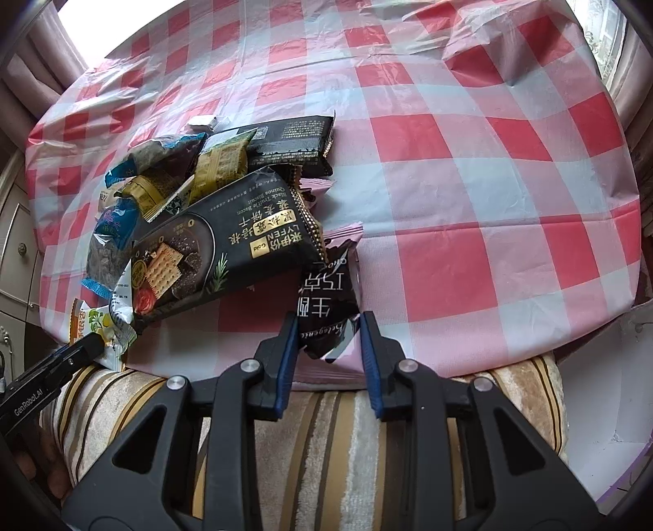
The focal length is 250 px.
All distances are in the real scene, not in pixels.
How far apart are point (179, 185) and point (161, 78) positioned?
354mm

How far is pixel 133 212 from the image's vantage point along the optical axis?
0.528 feet

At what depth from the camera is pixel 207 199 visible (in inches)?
5.10

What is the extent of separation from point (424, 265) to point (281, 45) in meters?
0.36

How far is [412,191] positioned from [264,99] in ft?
0.63

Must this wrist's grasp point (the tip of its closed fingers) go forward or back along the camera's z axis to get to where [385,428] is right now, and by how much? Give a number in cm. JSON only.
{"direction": "back", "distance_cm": 4.6}

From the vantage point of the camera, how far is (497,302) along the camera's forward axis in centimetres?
12.0

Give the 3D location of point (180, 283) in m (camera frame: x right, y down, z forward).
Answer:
(-0.079, 0.015, 0.115)

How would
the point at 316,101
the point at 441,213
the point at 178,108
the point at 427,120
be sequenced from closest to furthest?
the point at 441,213 < the point at 427,120 < the point at 316,101 < the point at 178,108

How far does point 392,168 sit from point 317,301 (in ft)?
0.36

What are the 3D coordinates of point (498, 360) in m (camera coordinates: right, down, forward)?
(0.092, 0.059, 0.106)

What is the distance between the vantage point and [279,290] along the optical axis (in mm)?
144

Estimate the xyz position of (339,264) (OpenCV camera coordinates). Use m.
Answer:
(0.004, 0.005, 0.121)

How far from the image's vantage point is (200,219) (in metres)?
0.13

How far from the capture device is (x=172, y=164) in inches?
7.22

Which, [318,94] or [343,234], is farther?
[318,94]

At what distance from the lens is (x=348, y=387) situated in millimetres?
113

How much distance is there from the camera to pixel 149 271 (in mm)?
121

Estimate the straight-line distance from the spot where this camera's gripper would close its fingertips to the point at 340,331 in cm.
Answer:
2.0

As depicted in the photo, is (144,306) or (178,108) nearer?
(144,306)

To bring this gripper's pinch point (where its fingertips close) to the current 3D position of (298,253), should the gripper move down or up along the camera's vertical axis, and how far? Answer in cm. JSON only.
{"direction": "up", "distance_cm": 3.7}

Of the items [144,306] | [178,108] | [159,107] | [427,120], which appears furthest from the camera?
[159,107]

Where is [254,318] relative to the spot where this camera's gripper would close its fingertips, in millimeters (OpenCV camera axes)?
(-46, 1, 10)

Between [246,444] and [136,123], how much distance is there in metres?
0.49

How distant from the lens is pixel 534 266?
0.12 m

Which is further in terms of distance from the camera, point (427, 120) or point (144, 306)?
point (427, 120)

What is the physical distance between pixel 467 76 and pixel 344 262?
263 mm
